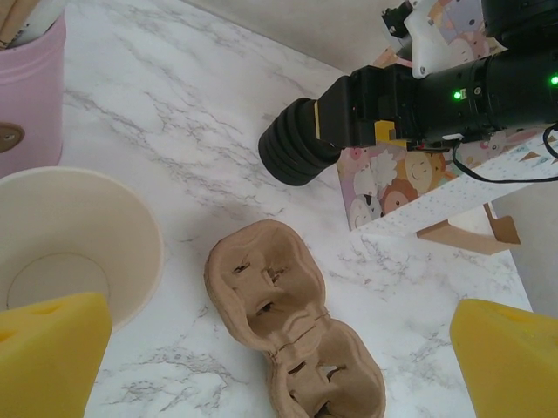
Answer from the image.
Operator: Is the brown pulp cup carrier to the gripper's left or to its right?
Robot: left
Operator: Question for the scene: gripper goes 5in ahead in its facing direction — is the brown pulp cup carrier still beyond it?
Robot: yes
